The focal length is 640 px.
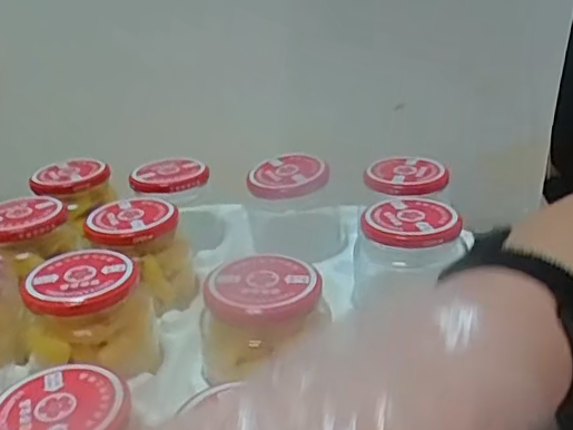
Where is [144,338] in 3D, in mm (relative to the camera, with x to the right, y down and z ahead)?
(-94, 81, 423)

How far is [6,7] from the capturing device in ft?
2.16

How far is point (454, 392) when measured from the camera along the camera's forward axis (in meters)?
0.19

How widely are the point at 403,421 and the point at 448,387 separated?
1.8 cm

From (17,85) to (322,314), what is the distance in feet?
1.69

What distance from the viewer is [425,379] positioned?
192 mm

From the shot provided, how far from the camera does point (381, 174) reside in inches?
21.62

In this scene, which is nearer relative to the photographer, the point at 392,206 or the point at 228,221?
the point at 392,206

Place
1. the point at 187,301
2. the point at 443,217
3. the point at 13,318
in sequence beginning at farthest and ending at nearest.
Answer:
1. the point at 187,301
2. the point at 443,217
3. the point at 13,318

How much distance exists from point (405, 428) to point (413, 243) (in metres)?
0.26

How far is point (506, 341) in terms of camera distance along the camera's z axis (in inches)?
7.98

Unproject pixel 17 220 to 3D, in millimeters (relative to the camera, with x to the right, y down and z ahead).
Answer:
(-210, 4, 502)

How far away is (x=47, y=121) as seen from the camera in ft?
2.56

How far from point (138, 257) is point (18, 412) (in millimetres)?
178

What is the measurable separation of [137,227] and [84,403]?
0.17 m

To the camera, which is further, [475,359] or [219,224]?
[219,224]

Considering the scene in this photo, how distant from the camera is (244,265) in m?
0.41

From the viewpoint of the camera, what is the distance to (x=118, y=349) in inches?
16.11

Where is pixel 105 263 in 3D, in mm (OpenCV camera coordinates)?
(-119, 32, 423)

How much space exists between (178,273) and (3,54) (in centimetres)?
37.3

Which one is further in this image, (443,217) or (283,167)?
(283,167)

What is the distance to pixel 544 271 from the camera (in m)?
0.25

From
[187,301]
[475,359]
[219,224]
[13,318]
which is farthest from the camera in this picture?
[219,224]
